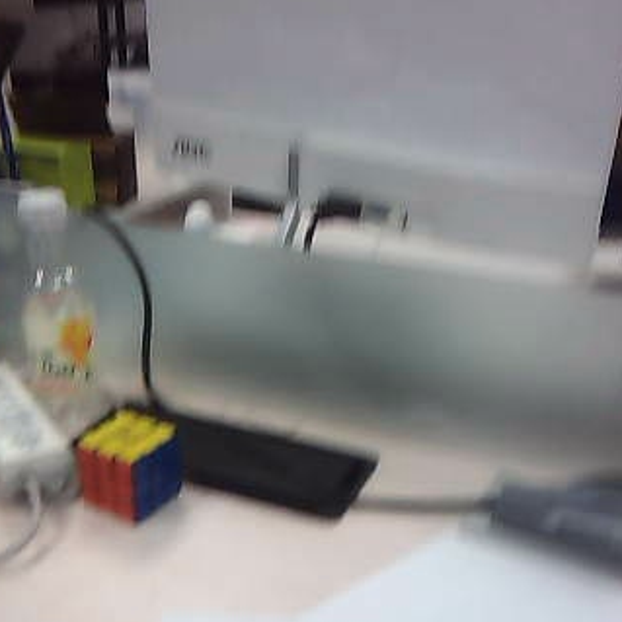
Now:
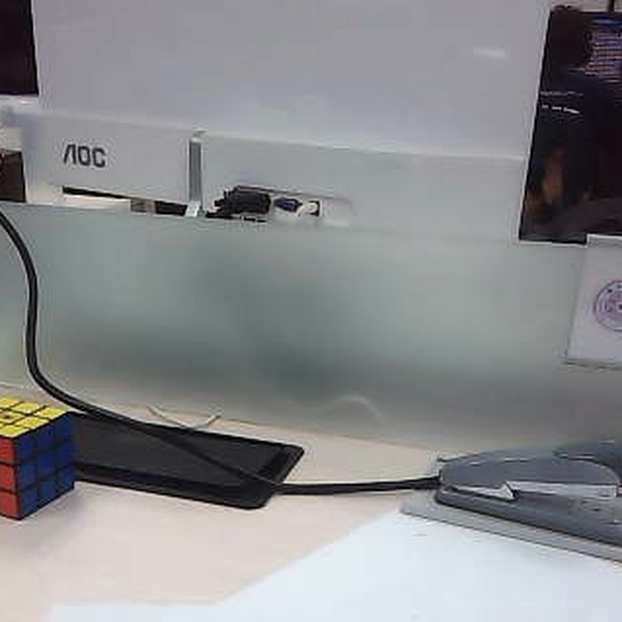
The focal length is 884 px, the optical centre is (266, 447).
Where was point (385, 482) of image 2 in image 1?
[448, 500]
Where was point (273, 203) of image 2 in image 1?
[364, 208]
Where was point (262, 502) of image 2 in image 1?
[339, 512]
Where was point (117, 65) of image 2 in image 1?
[224, 67]
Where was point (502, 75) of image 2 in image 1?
[586, 109]
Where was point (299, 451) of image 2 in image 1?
[373, 464]
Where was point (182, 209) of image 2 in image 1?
[279, 208]
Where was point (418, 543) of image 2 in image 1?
[470, 564]
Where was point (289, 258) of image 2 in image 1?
[373, 286]
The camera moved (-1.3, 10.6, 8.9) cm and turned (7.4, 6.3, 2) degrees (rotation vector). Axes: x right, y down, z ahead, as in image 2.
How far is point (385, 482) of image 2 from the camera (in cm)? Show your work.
Same point in image 1: (448, 500)
Lens distortion: small
Without the rotation = (448, 500) rotated by (-7.4, -6.3, -2) degrees = (354, 610)
Shift in y = 610 - 482 = 128 px
Pixels from centre = 610 - 447 = 163 px
Depth = (focal length * move down - pixels from centre * move ahead) / shift = (884 * 10.6 - 163 * 8.9) / 128 = (9370.4 - 1450.7) / 128 = 7919.7 / 128 = 61.9 cm
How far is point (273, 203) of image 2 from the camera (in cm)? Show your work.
Same point in image 1: (364, 208)
Lens distortion: small
Without the rotation = (364, 208) rotated by (-7.4, -6.3, -2) degrees = (259, 327)
Shift in y = 327 - 203 = 124 px
Pixels from centre = 327 - 447 = -120 px
Depth = (focal length * move down - pixels from centre * move ahead) / shift = (884 * 10.6 - (-120) * 8.9) / 124 = (9370.4 - (-1068)) / 124 = 10438.4 / 124 = 84.2 cm
